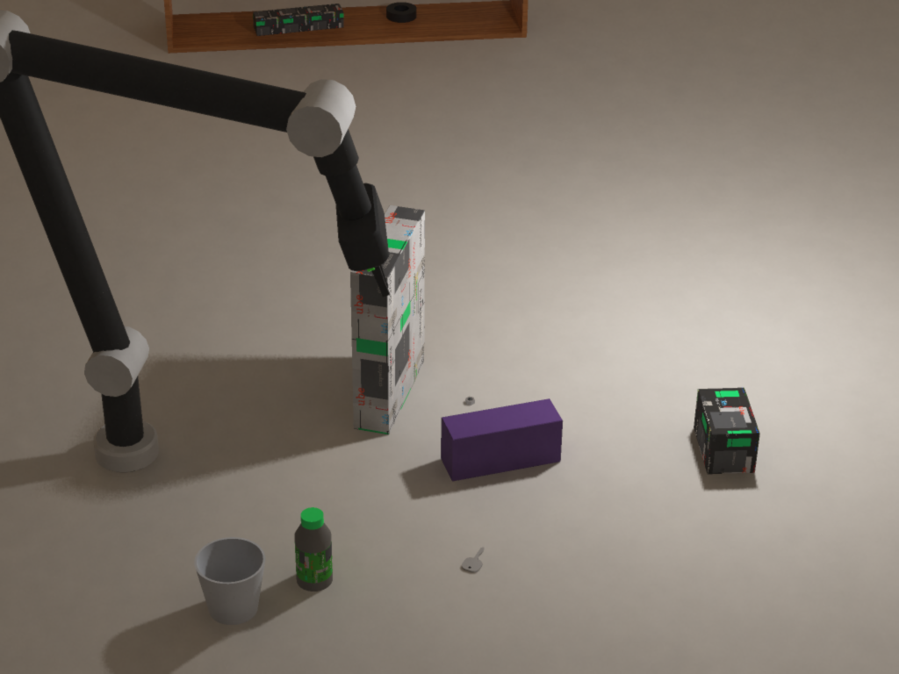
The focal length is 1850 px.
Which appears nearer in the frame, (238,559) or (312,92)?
(312,92)

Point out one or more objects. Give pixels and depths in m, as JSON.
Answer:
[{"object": "box", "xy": [389, 325], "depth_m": 2.653}, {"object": "bottle", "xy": [313, 551], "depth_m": 2.427}]

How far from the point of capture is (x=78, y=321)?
2998 millimetres

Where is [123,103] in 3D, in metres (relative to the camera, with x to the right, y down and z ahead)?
(-0.643, -0.461, 3.645)

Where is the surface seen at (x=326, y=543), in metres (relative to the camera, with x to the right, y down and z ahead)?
(-0.162, 0.272, 2.430)

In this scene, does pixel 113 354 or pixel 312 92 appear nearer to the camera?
pixel 312 92

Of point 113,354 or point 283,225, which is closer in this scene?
point 113,354

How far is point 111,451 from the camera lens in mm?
2656

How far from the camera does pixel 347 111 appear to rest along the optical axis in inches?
90.29

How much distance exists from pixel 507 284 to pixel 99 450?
78.8 centimetres

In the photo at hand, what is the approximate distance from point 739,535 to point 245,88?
921 mm

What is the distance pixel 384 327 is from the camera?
264.8 centimetres

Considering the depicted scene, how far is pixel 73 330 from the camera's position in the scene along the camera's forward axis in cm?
297.7

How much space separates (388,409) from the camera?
8.949 ft

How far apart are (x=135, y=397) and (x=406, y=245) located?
446 millimetres

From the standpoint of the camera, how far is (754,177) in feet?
11.227

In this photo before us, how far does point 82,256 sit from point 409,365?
558mm

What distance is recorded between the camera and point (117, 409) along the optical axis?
2.629m
